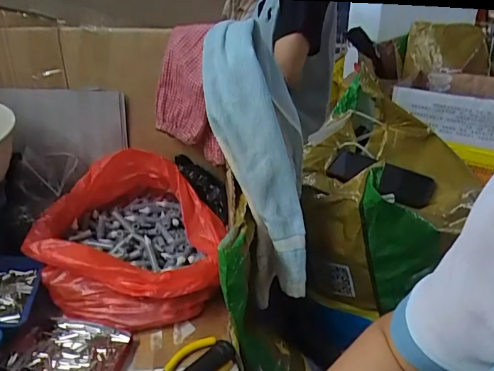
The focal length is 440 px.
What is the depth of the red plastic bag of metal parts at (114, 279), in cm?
56.5
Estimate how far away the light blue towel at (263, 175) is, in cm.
56.1
